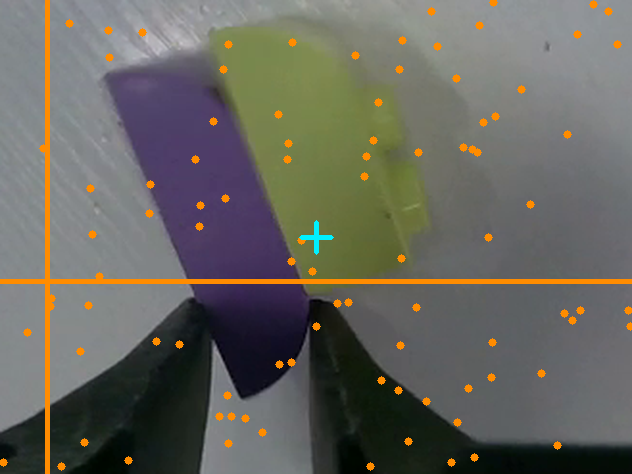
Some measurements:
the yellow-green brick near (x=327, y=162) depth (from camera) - 14.7 cm
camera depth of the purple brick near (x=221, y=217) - 15.7 cm
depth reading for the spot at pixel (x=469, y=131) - 14.6 cm
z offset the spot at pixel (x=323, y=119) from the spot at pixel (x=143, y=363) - 4.1 cm
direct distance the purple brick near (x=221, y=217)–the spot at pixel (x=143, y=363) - 5.6 cm
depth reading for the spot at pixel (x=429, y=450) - 7.7 cm
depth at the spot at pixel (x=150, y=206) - 16.1 cm
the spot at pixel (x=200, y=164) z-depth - 15.5 cm
